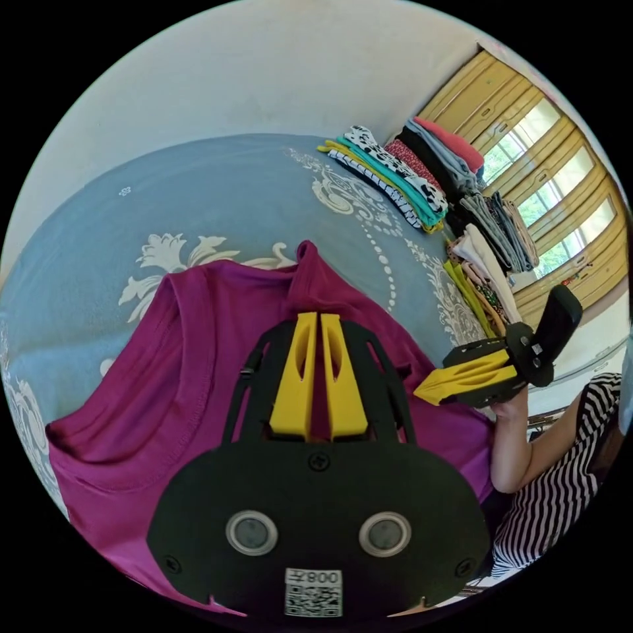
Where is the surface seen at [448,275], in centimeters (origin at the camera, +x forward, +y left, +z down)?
(42.2, -35.5, -12.9)

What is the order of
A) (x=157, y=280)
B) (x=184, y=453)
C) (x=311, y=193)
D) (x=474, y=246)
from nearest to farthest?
(x=184, y=453) → (x=157, y=280) → (x=311, y=193) → (x=474, y=246)

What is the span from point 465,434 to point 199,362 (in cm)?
42.1

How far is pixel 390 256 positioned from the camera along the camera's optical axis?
326 millimetres

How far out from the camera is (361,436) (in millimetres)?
61

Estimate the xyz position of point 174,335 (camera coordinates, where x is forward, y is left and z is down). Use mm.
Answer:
(136, 129, 11)

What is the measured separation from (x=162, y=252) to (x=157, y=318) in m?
0.091

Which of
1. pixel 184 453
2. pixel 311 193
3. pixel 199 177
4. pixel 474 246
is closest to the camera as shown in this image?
pixel 184 453

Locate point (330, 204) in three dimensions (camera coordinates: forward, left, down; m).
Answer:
(0.317, -0.022, -0.230)

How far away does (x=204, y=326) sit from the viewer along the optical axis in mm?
147

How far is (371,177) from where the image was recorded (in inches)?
16.59

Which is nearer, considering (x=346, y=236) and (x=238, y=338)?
(x=238, y=338)

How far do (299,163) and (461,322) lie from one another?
21.31 inches

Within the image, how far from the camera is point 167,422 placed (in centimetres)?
11.2

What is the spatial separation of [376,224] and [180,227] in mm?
361

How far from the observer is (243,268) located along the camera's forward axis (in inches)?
6.92

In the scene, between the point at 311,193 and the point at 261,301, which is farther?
the point at 311,193

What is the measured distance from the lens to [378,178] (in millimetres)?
411

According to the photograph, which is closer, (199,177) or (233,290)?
(233,290)

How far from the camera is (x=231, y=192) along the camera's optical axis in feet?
0.764

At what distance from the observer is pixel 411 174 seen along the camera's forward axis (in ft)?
1.225

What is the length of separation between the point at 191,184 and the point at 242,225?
143 mm

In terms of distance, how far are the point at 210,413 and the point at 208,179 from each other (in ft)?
1.138
